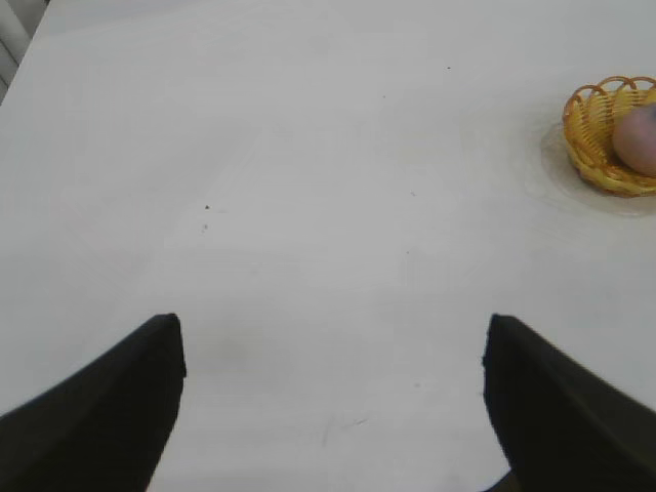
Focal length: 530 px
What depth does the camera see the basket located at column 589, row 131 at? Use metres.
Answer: 0.459
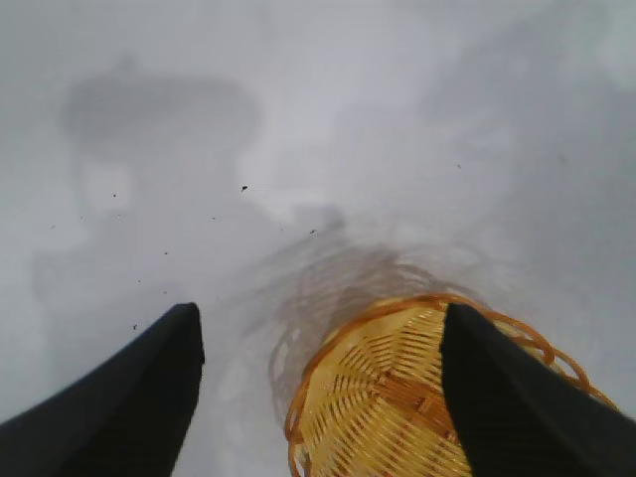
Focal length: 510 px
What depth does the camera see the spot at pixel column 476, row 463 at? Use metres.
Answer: 0.104
